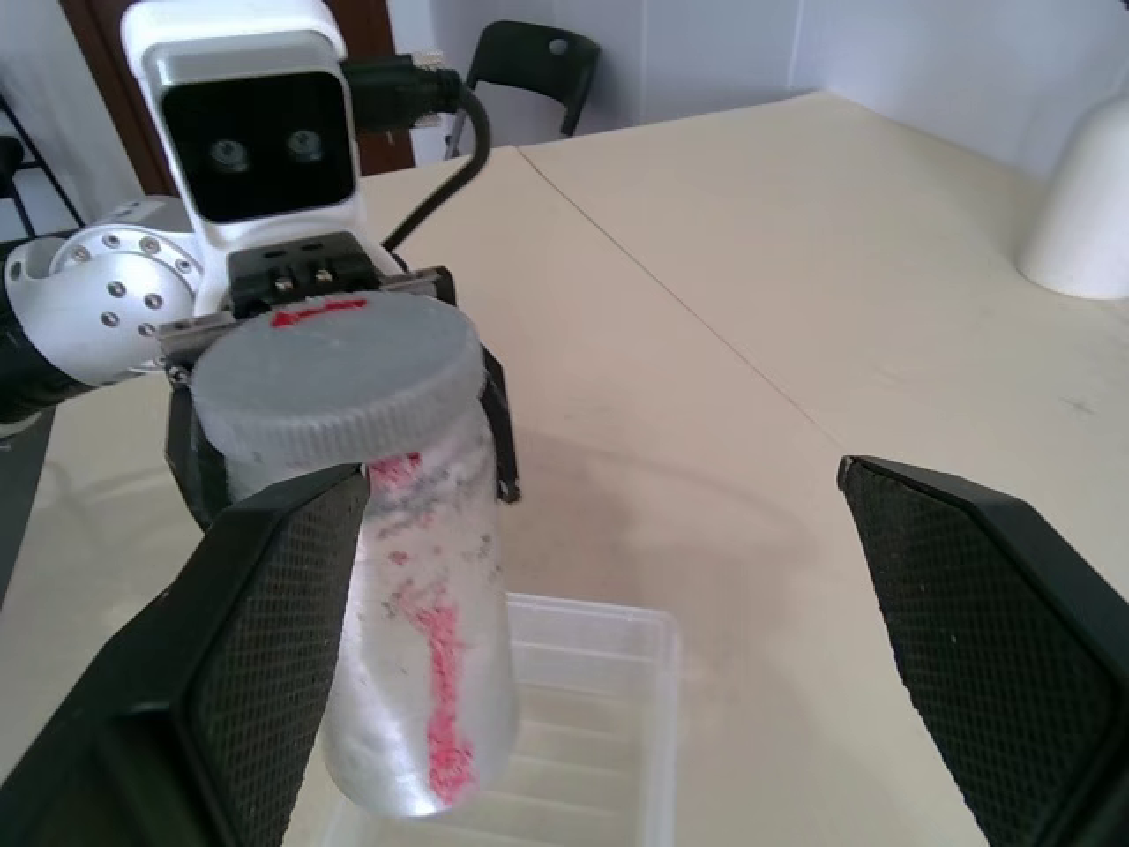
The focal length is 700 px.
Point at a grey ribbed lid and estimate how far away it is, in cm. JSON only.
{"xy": [346, 378], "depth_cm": 11.8}
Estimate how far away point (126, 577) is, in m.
0.323
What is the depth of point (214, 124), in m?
0.159
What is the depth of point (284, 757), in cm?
7.2
